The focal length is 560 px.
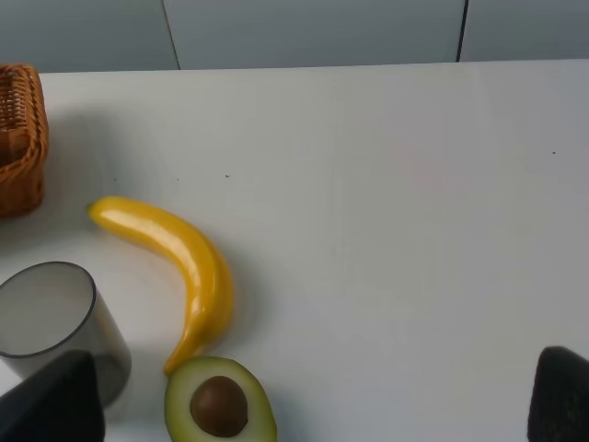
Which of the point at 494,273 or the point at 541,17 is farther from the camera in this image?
the point at 541,17

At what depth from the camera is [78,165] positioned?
0.549 metres

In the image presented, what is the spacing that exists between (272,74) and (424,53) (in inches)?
8.04

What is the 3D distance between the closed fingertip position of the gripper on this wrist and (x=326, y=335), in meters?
0.299

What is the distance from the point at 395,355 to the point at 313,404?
0.224 ft

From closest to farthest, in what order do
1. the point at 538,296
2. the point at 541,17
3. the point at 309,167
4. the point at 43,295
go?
1. the point at 43,295
2. the point at 538,296
3. the point at 309,167
4. the point at 541,17

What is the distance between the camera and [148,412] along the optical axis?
383 mm

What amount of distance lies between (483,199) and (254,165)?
210 millimetres

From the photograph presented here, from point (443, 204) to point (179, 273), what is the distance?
23.2 centimetres

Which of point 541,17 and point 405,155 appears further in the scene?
point 541,17

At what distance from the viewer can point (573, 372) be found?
105mm

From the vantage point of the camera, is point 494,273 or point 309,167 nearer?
point 494,273

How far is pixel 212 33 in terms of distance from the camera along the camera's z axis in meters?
0.701

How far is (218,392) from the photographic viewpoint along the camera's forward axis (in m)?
0.334

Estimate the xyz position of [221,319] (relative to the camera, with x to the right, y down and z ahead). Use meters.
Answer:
(-0.054, 0.070, 0.402)

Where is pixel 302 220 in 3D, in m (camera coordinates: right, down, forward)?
(0.005, -0.001, 0.485)

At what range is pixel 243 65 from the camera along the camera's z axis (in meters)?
0.732

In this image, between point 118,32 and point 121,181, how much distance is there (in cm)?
27.6

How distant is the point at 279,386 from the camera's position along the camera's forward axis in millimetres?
390

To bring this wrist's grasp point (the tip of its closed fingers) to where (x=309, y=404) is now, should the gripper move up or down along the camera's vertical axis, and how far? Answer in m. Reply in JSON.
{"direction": "down", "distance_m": 0.094}

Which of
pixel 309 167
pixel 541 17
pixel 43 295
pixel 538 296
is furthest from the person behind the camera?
pixel 541 17

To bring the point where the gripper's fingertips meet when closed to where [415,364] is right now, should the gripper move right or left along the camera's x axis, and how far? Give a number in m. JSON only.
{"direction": "right", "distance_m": 0.081}

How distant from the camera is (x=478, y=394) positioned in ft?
1.248

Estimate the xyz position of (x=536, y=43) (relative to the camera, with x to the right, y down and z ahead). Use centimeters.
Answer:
(28.6, -21.3, 67.6)

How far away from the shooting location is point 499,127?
54.7 cm

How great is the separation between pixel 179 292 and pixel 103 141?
0.697 feet

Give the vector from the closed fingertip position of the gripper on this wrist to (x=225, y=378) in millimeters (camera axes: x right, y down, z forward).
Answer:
(-46, 67, 228)
